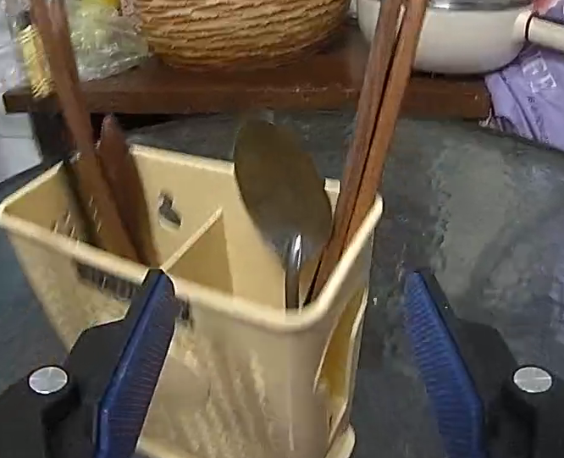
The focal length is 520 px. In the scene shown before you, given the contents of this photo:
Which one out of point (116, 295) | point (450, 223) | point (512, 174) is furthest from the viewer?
point (512, 174)

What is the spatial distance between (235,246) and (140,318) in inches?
5.00

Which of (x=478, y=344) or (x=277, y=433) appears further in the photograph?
(x=277, y=433)

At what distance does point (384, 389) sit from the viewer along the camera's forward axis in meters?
0.299

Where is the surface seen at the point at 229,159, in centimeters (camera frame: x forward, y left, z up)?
(55.4, 5.7, 7.4)

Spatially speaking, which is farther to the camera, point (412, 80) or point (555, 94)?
point (412, 80)

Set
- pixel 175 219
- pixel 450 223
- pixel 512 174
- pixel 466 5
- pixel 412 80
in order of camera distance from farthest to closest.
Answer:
pixel 412 80 → pixel 466 5 → pixel 512 174 → pixel 450 223 → pixel 175 219

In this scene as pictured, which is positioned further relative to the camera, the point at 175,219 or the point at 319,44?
the point at 319,44

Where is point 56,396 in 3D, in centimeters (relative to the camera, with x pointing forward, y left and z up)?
(7.6, 3.6, -2.8)

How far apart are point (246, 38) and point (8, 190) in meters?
0.403

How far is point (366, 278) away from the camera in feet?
0.634

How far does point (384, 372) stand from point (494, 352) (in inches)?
9.13

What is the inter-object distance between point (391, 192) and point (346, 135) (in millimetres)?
133

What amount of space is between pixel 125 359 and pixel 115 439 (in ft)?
0.056

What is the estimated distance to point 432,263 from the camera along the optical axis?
39.2 centimetres

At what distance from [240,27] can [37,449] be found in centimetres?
71.7

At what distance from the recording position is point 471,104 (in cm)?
67.2

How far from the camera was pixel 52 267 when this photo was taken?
0.618 ft

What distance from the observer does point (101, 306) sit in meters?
0.185

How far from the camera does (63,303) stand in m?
0.203

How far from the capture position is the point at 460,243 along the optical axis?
16.08 inches

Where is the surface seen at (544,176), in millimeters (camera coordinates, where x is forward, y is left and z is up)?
(480, -265, 45)

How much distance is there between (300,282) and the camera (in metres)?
0.192
